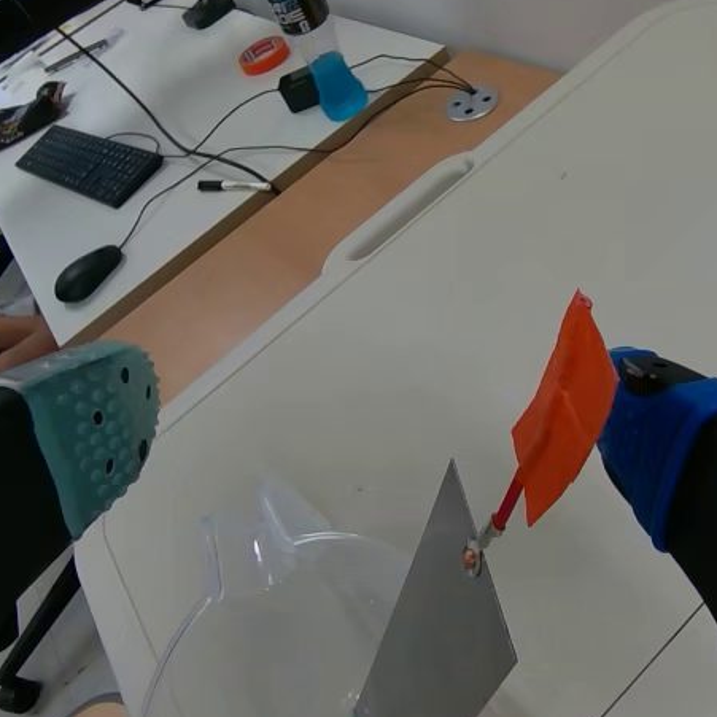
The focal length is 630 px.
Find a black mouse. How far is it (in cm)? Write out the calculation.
Pixel: (80, 279)
Endpoints: (59, 299), (113, 245)
Size in pixels = √((113 - 59)² + (299 - 245)²) = 76 px
True size ≈ 10.2 cm
Distance = focal length × true size / size in pixels = 630 × 10.2 / 76 = 84.6 cm
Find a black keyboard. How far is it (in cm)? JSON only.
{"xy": [105, 170], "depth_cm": 101.4}
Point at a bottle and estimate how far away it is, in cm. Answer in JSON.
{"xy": [299, 3], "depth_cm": 77.2}
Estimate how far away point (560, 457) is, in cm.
9.2
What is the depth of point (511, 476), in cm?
27.4
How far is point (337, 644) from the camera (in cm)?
25.5
